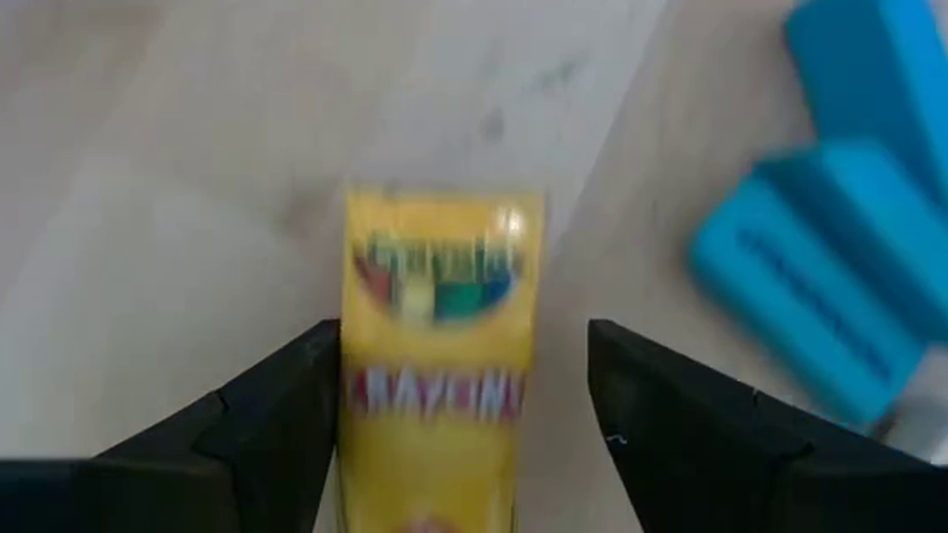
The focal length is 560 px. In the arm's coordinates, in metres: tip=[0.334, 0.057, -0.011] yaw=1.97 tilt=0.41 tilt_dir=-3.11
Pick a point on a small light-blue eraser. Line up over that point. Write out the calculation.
Small light-blue eraser: at (769, 268)
Where the gripper would land: (462, 338)
Gap right in the picture ≈ 0.057 m
Gap up in the picture ≈ 0.014 m
Picture right, in the arm's axes = (cos(yaw), sin(yaw)) = (cos(1.97), sin(1.97)) = (-0.389, 0.921)
Picture up, in the arm's axes = (-sin(yaw), cos(yaw)) = (-0.921, -0.389)
Move = gap right × picture right + gap up × picture up = 0.057 × (-0.389, 0.921) + 0.014 × (-0.921, -0.389) = (-0.035, 0.047) m
New position = tip + move = (0.334, 0.057) + (-0.035, 0.047) = (0.299, 0.104) m
Distance to move = √((-0.035)² + 0.047²) = 0.059 m
Lined up before the move (within 0.02 m)? 0.059 ≥ 0.02, so no
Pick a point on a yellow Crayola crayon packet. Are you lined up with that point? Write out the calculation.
Yellow Crayola crayon packet: at (442, 247)
Where the gripper would land: (462, 338)
Gap right in the picture ≈ -0.009 m
Gap up in the picture ≈ 0.018 m
Picture right, in the arm's axes = (cos(yaw), sin(yaw)) = (cos(1.97), sin(1.97)) = (-0.389, 0.921)
Picture up, in the arm's axes = (-sin(yaw), cos(yaw)) = (-0.921, -0.389)
Move = gap right × picture right + gap up × picture up = -0.009 × (-0.389, 0.921) + 0.018 × (-0.921, -0.389) = (-0.013, -0.015) m
New position = tip + move = (0.334, 0.057) + (-0.013, -0.015) = (0.321, 0.042) m
Distance to move = √((-0.013)² + (-0.015)²) = 0.01985 m
Lined up (within 0.02 m)? 0.01985 < 0.02, so yes
